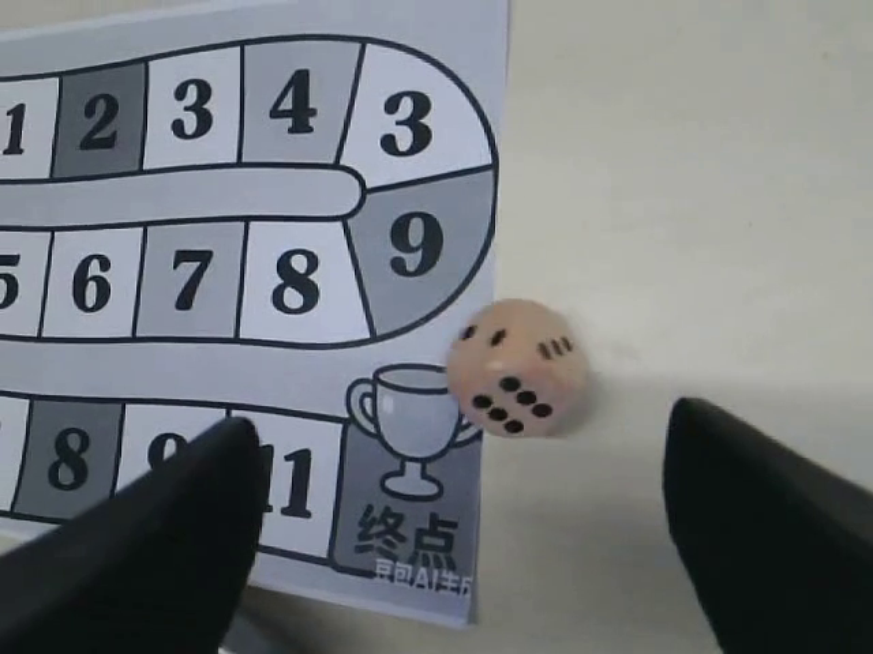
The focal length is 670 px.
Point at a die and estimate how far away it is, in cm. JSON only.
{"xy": [519, 367], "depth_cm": 17.8}
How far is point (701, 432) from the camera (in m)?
0.10
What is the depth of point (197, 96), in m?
0.26
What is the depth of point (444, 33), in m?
0.23
